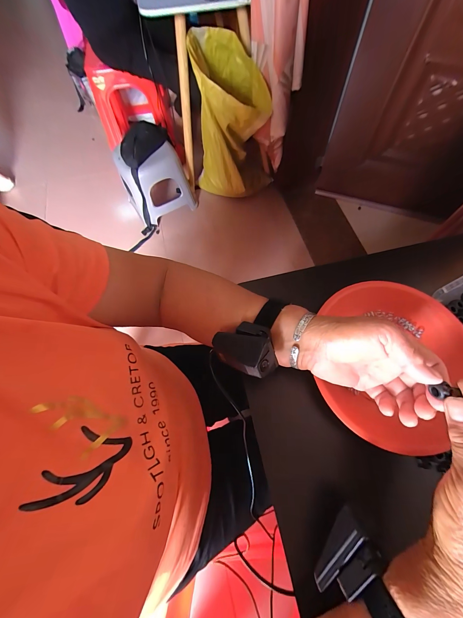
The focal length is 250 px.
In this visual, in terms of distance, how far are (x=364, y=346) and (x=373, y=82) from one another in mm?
1260

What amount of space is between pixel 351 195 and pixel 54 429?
156.5 cm

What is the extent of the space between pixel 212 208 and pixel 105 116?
26.10 inches

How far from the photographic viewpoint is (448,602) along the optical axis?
0.508 feet

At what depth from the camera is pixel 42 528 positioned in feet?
0.56

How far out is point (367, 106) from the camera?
1000mm

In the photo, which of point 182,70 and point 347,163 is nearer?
point 182,70

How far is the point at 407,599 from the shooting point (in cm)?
16.7

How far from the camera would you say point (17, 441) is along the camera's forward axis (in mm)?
176

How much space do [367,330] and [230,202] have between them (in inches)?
54.98

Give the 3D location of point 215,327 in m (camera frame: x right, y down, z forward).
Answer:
(-0.016, 0.020, 0.285)

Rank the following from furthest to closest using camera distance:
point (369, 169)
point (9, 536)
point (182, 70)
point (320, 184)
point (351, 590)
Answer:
point (320, 184) > point (369, 169) > point (182, 70) > point (351, 590) > point (9, 536)

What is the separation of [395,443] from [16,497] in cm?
31.6

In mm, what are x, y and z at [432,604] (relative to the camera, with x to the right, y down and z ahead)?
(130, 188, 158)

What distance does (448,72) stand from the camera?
0.77m

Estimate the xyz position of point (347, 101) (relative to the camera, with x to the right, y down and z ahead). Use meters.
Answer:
(0.508, -0.897, 1.018)

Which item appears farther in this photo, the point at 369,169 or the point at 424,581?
the point at 369,169

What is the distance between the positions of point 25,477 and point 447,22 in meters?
1.31

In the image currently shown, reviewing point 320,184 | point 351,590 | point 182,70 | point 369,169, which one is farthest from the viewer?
point 320,184

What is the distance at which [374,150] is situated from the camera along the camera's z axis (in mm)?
1106

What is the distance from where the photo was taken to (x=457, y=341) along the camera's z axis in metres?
0.30

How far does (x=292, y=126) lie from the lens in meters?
1.07
